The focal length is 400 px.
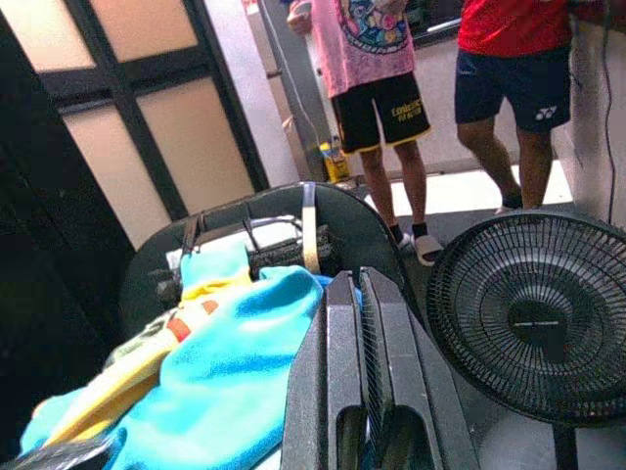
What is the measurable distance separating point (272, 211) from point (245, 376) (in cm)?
37.1

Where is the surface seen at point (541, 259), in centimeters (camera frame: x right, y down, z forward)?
(32.0, 4.3, 54.6)

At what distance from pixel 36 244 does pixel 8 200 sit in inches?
2.70

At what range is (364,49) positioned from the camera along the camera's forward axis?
134.8cm

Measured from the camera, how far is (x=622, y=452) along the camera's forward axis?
77.1 cm

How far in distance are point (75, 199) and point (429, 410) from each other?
0.663 metres

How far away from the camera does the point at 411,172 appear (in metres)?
1.609

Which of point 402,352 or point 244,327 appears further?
point 244,327

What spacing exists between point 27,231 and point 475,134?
139.5 cm

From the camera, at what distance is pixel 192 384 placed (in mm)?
226

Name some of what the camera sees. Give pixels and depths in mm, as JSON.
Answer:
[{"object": "blue cloth", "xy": [225, 393], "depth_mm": 221}]

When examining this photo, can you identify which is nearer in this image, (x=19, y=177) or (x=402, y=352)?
(x=402, y=352)

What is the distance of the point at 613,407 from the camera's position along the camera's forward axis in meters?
0.524

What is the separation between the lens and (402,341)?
80 millimetres

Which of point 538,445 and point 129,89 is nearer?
point 538,445

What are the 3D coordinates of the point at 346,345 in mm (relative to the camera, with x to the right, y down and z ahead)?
(7, 23, 78)

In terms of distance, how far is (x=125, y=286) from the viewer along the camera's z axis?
60.1 centimetres

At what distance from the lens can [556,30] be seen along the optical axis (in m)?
1.136
